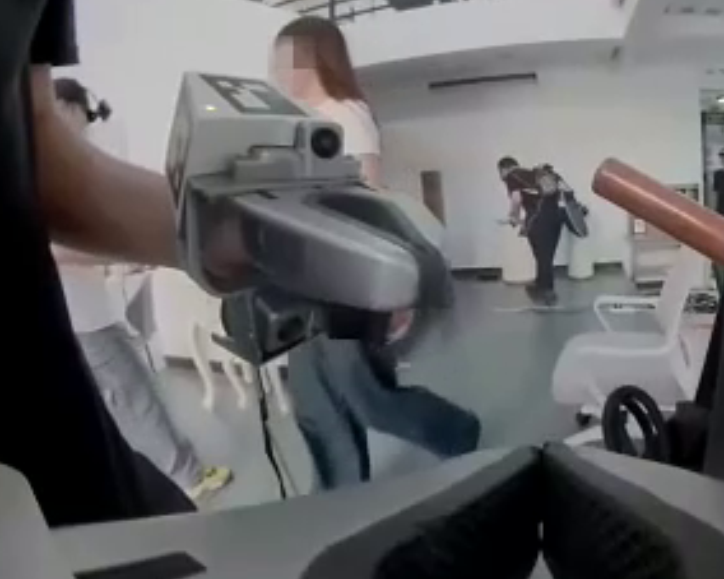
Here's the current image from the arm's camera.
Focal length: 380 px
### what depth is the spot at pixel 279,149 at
24.3 cm.

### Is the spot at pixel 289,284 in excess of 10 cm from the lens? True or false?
True.

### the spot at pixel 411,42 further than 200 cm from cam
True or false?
True.

